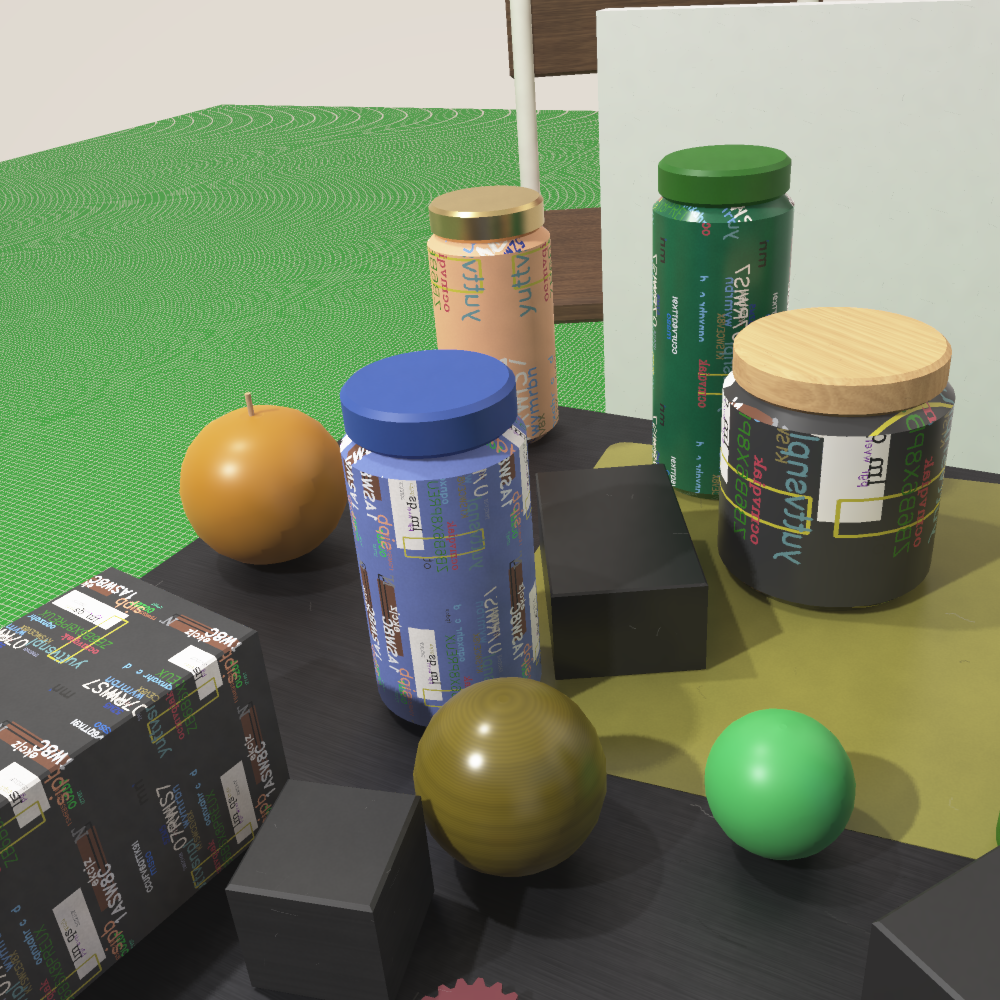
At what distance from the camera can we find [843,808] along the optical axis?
11.69 inches

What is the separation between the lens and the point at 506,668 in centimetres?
36.2

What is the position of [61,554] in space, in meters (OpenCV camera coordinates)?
(-0.702, 0.087, 1.709)

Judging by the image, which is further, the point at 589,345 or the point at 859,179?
the point at 589,345

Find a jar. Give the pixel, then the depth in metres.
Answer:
(441, 525), 0.328 metres

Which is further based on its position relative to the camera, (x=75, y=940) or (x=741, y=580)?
(x=741, y=580)

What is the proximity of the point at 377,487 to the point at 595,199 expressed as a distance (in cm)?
334.5

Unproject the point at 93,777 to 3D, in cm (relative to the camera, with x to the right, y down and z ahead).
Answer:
(-10.6, 7.2, 27.7)

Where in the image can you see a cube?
(333, 892)

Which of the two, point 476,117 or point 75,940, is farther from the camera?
point 476,117

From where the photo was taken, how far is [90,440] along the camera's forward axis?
209.2 cm

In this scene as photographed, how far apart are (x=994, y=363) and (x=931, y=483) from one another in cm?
43.9

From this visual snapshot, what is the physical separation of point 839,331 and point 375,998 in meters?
0.288

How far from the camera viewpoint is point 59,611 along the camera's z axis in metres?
0.329

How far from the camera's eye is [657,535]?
40.7 cm

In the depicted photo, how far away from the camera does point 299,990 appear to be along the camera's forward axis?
0.285m

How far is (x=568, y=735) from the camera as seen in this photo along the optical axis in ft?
0.972

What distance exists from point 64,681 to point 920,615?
0.308m

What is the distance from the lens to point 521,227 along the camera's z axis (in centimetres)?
51.3
